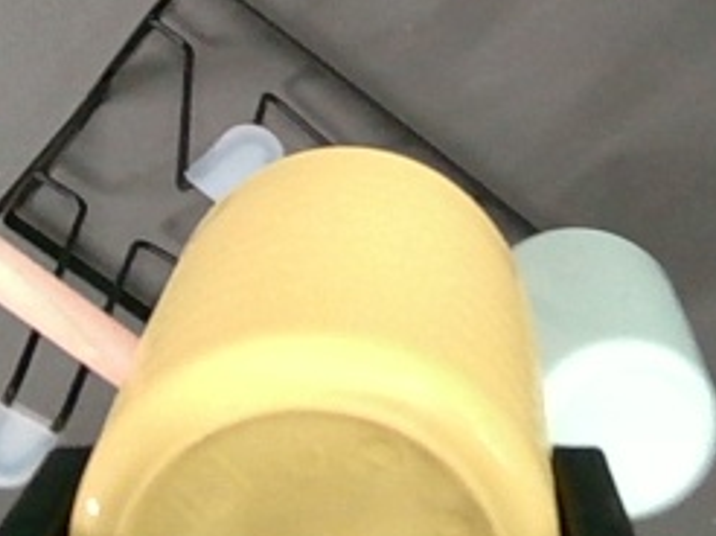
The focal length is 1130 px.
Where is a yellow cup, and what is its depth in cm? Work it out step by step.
Location: (315, 519)
Edges: (82, 480), (548, 480)
Size in pixels = 548 - 82 = 466 px
Actual size ≈ 5.3 cm
Distance = focal length × actual size / size in pixels = 1130 × 5.3 / 466 = 12.9 cm
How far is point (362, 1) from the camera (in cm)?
44.6
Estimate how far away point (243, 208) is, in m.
0.17
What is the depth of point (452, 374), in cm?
12.6
